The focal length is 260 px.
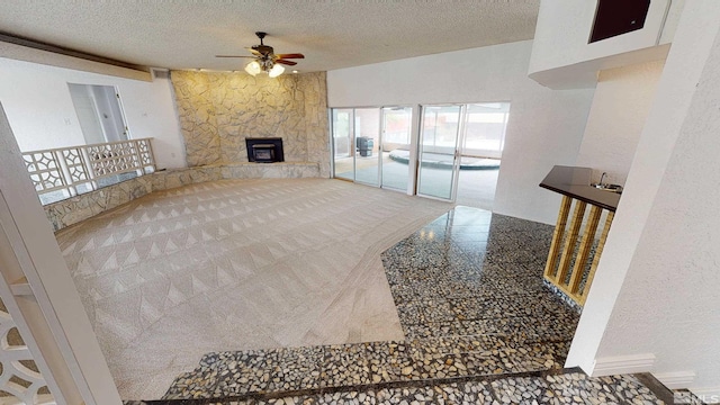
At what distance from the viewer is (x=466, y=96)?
4.36 m

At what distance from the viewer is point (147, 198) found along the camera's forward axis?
17.6ft

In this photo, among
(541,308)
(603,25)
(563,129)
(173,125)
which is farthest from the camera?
(173,125)

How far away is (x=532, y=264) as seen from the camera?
285 centimetres

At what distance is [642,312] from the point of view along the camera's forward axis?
44.6 inches

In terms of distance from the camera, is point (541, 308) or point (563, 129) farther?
point (563, 129)

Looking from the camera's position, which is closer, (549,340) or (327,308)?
(549,340)

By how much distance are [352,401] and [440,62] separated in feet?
16.0

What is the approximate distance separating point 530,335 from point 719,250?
3.79 ft

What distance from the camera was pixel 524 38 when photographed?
360 cm

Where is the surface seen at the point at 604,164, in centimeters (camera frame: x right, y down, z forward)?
(250, -38, 268)

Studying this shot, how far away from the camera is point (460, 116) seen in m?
4.58

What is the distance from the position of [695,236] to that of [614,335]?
512 mm

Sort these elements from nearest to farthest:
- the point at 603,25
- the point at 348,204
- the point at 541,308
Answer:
the point at 603,25 → the point at 541,308 → the point at 348,204

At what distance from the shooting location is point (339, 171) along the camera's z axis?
7246 millimetres

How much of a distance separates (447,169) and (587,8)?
4476 mm

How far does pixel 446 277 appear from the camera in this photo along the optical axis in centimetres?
266

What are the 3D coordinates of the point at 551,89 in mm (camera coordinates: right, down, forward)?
(2615, -1541, 3586)

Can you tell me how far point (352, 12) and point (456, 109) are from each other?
8.46 ft

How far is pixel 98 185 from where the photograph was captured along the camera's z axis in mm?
4805

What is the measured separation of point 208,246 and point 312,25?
3.04 m

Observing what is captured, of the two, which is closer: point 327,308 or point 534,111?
point 327,308

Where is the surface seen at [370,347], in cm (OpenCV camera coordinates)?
(7, 94, 171)
